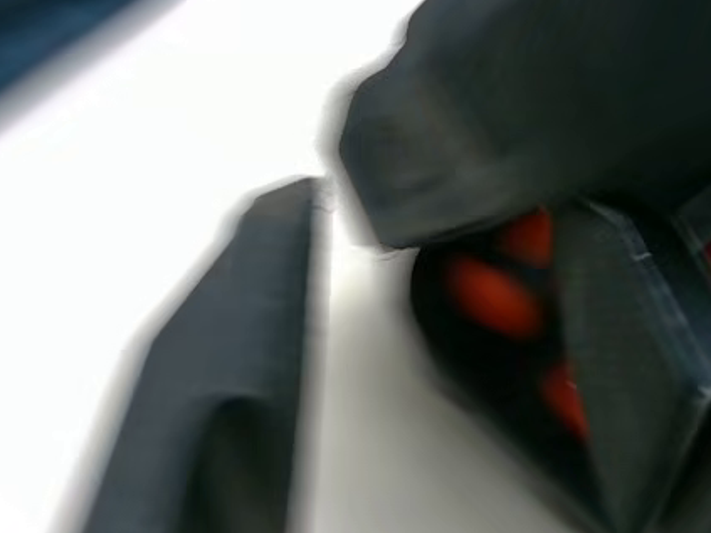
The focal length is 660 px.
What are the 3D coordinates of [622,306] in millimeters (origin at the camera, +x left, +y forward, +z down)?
(-27, 66, 4)

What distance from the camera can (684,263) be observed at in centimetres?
6.5

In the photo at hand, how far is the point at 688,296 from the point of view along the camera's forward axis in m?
0.062

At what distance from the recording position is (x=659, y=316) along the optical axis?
2.38 inches

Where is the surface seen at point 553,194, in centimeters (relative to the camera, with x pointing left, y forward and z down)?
(-2.3, 7.6, -0.9)

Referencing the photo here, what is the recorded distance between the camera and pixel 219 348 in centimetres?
6.1

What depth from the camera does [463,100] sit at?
0.276ft

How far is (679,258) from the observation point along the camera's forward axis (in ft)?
0.216

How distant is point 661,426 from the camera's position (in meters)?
0.060

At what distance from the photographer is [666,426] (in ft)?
0.193

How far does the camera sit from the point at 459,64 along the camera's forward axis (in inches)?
3.25
